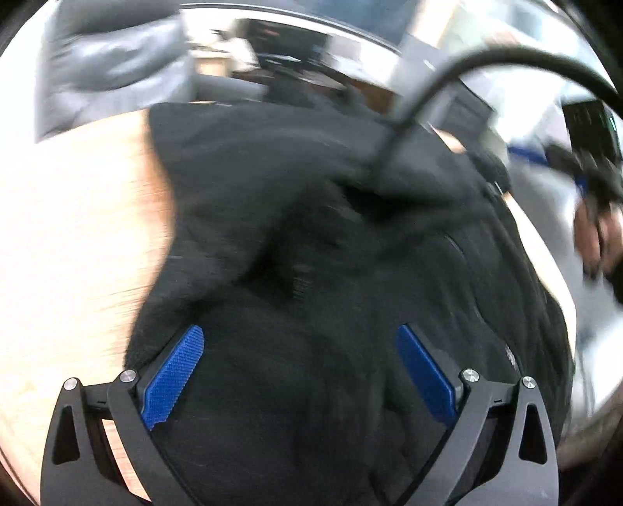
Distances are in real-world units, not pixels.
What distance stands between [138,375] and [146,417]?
0.059 ft

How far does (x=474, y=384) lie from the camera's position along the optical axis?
2.32 inches

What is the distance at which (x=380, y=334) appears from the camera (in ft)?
0.585

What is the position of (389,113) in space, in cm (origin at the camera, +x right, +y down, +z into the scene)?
(66.4, -114.7, 156.9)

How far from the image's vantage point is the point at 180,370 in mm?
83

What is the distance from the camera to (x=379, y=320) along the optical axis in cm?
18.6

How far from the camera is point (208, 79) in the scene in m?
0.696

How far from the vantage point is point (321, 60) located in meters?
1.062

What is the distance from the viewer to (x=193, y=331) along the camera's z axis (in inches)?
4.04

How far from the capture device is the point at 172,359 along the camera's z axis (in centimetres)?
7.8

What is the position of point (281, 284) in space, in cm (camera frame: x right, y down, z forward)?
(-1.9, 2.1, 18.2)

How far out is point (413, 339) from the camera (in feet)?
0.308

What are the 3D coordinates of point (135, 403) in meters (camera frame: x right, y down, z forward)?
(-0.054, 0.046, 0.050)

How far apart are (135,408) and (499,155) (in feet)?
6.948
